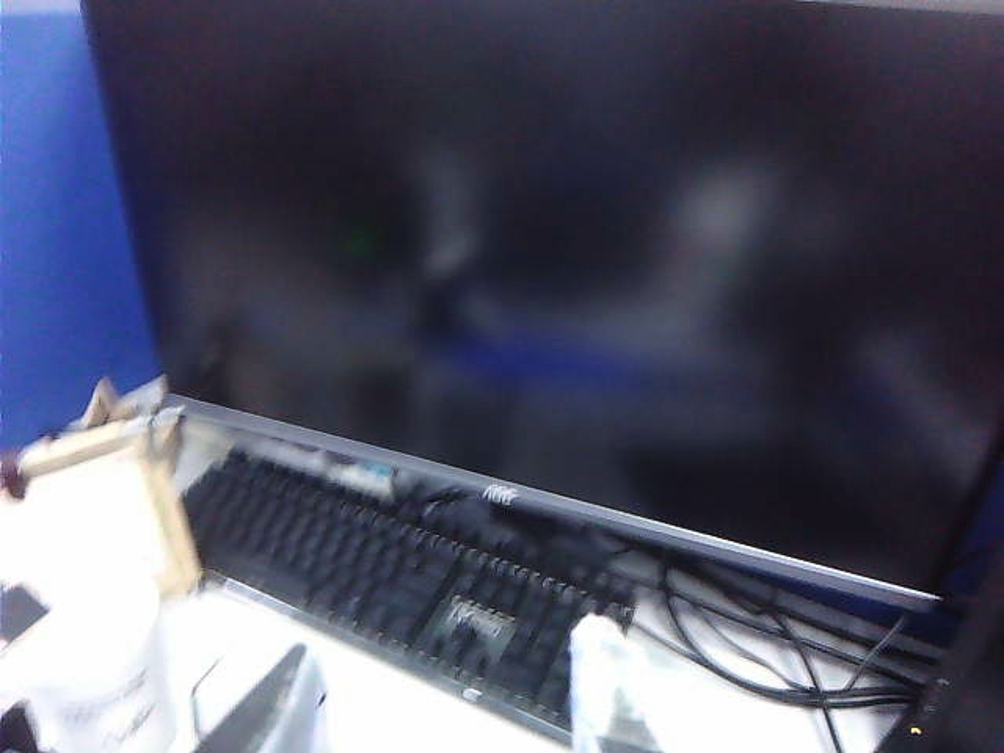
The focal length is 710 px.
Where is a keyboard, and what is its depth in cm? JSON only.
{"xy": [451, 603], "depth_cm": 58.5}
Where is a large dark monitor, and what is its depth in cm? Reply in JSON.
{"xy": [653, 259], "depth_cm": 43.6}
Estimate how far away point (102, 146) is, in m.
0.754
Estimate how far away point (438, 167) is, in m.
0.454
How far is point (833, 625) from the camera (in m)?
0.636
